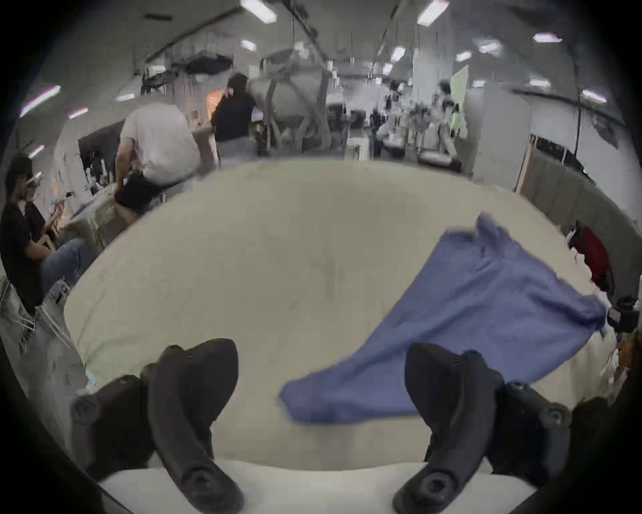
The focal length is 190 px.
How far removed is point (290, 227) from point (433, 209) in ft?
1.303

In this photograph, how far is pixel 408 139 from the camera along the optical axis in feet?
10.050

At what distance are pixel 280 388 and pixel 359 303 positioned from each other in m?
0.149

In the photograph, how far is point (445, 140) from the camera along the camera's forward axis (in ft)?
6.926

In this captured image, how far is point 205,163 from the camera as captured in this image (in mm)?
1487

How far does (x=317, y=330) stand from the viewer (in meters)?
0.225

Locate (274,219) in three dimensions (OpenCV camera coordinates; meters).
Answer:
(-0.110, -0.088, 0.431)

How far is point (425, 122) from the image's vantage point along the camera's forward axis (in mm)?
2363

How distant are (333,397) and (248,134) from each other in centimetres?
166.7

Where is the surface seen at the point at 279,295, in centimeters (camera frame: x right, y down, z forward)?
(-6.0, 5.5, 26.6)

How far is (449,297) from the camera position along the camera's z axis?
24.1cm

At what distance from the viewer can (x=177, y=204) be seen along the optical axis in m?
0.586

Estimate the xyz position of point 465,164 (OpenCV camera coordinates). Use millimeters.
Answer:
(2452, -1588, 2390)

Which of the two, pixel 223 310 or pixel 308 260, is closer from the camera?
pixel 223 310

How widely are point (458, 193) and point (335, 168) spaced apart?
0.529 metres

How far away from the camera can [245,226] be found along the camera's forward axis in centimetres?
41.3

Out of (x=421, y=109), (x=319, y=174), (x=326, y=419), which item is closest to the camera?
(x=326, y=419)

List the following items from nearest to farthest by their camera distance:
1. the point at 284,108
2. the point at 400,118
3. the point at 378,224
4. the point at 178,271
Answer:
the point at 178,271 < the point at 378,224 < the point at 284,108 < the point at 400,118

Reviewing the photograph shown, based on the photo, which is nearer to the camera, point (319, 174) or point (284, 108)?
point (319, 174)

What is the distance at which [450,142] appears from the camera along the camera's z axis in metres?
2.102

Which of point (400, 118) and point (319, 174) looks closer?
point (319, 174)

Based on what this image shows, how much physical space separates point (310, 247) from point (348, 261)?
0.253 feet

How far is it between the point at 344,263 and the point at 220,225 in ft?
1.053
